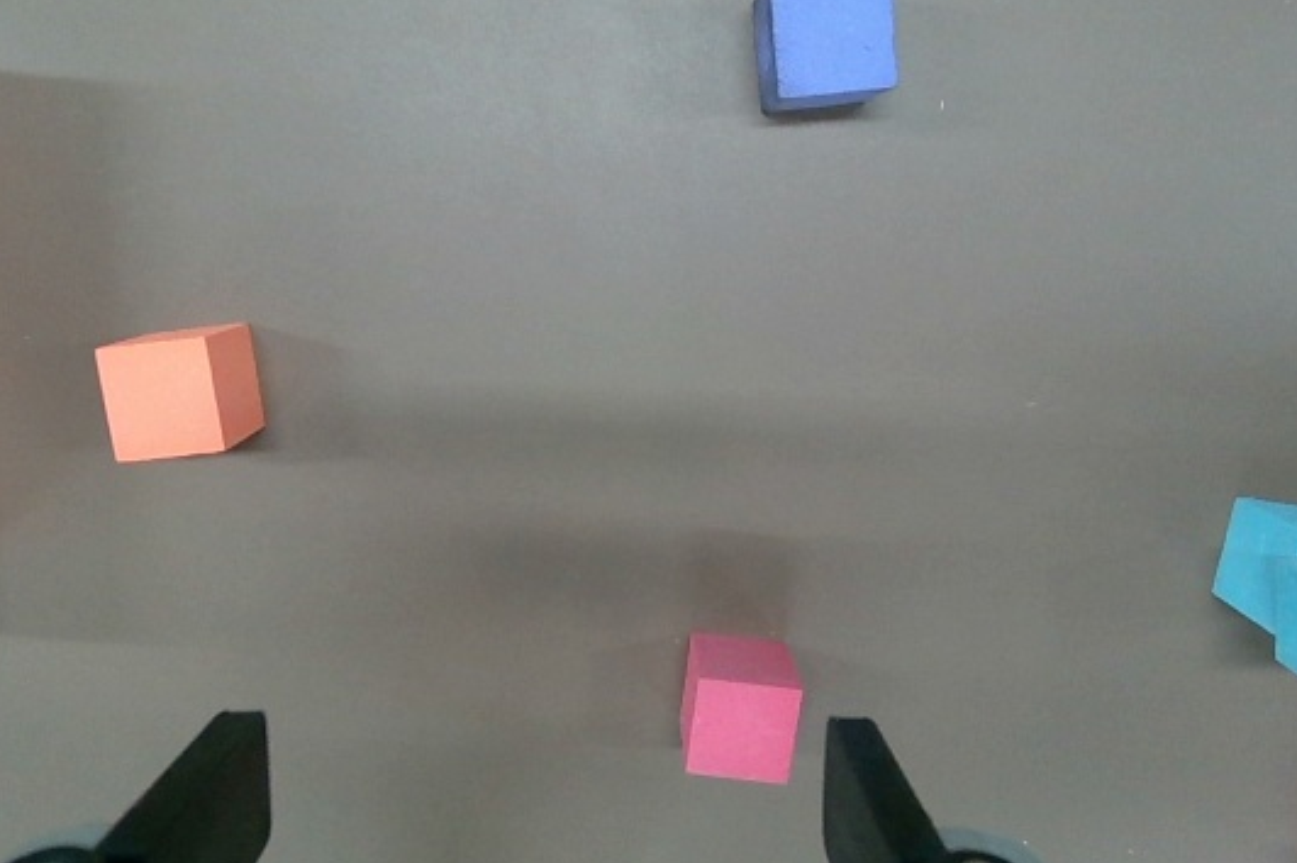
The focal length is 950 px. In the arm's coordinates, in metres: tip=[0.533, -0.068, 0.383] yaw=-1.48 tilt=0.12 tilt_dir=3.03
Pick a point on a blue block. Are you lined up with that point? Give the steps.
Blue block: at (822, 23)
Going straight down, the gripper lands at: (607, 353)
Gap right in the picture ≈ 0.108 m
Gap up in the picture ≈ 0.170 m
Picture right, in the arm's axes = (cos(yaw), sin(yaw)) = (cos(-1.48), sin(-1.48)) = (0.091, -0.996)
Picture up, in the arm's axes = (-sin(yaw), cos(yaw)) = (0.996, 0.091)
Move = gap right × picture right + gap up × picture up = 0.108 × (0.091, -0.996) + 0.170 × (0.996, 0.091) = (0.179, -0.092) m
Target = tip + move = (0.533, -0.068) + (0.179, -0.092) = (0.712, -0.160) m
Distance to move = √(0.179² + (-0.092)²) = 0.201 m
Lined up (within 0.02 m)? 0.201 ≥ 0.02, so no
